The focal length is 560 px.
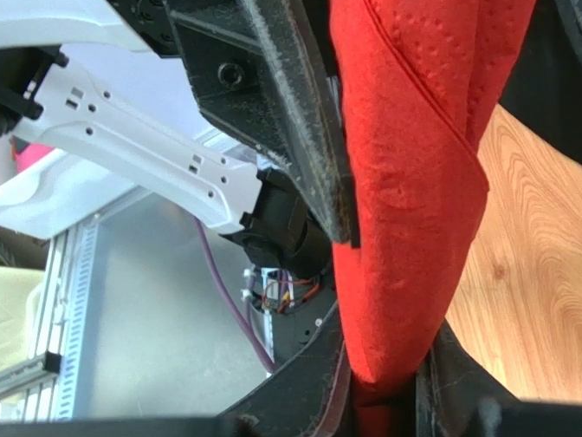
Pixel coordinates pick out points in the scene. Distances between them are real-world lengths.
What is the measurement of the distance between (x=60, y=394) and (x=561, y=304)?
2.322 feet

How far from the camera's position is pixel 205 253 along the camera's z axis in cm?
75.2

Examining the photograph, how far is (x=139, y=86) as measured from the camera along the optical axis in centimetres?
86.5

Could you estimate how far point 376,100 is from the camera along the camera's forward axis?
72mm

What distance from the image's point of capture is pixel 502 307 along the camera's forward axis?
1.647ft

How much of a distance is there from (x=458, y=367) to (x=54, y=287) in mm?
1002

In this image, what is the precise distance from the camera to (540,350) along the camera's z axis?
461 millimetres

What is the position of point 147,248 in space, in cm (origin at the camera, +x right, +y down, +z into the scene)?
(-21.2, 4.7, 89.5)

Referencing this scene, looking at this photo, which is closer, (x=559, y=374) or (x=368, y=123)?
(x=368, y=123)

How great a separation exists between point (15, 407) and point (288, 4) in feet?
3.130

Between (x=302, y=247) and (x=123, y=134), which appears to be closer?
(x=123, y=134)

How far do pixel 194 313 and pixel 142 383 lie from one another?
4.44 inches

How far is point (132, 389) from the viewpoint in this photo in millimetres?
765

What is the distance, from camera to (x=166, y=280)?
0.828 m

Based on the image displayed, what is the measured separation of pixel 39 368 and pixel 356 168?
0.906 meters

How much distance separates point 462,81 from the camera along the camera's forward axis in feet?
0.233

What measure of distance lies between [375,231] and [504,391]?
0.033 m

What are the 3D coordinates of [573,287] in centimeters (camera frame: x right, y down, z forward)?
(25.5, 6.2, 46.7)

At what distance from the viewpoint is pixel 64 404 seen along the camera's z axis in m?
0.833

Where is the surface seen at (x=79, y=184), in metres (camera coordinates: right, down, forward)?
(-0.322, -0.051, 0.936)

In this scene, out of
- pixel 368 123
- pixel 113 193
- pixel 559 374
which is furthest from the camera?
pixel 113 193

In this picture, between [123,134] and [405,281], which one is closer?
[405,281]

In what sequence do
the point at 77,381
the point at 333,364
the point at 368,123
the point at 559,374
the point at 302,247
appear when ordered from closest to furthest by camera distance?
the point at 368,123
the point at 333,364
the point at 559,374
the point at 302,247
the point at 77,381
